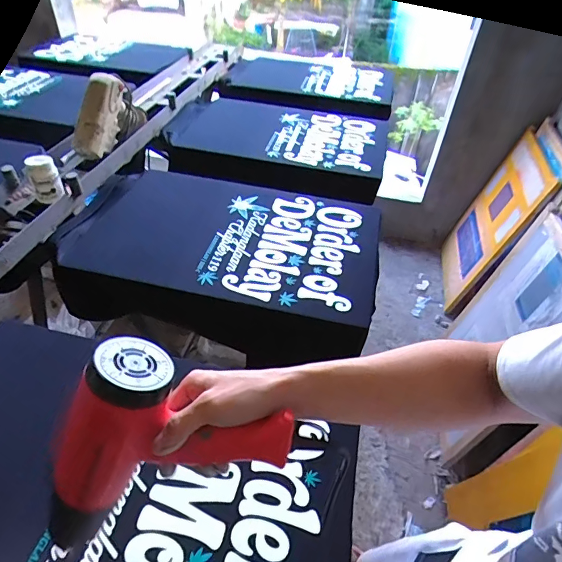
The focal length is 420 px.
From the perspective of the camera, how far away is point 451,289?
2.145 metres

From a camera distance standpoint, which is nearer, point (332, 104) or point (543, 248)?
point (543, 248)

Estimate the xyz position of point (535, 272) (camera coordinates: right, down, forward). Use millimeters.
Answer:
(814, -26, 1336)

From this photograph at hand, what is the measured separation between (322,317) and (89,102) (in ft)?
2.761

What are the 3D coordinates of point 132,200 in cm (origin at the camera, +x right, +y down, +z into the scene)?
(-36.7, -20.0, 103.0)

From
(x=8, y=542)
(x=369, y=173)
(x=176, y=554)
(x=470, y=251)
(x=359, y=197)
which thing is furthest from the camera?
(x=470, y=251)

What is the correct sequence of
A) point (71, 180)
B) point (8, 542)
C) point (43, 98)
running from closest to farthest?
point (8, 542)
point (71, 180)
point (43, 98)

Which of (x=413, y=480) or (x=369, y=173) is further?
(x=413, y=480)

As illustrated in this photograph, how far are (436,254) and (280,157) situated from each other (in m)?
1.472

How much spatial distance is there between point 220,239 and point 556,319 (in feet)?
3.059

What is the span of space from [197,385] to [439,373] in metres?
0.230

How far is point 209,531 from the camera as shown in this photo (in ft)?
1.632

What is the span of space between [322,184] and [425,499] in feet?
3.631

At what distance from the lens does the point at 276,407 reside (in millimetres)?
379

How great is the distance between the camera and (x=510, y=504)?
1.035 metres

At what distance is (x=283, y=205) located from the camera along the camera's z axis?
1.008 meters

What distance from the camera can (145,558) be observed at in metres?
0.474

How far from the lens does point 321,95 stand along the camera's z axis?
1639 mm

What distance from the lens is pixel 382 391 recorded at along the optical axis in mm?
400

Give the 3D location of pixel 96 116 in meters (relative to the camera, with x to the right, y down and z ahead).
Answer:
(-0.486, -0.435, 1.100)

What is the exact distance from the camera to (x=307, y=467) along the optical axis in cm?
55.6

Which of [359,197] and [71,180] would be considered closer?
[71,180]

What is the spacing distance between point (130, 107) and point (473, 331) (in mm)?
1392
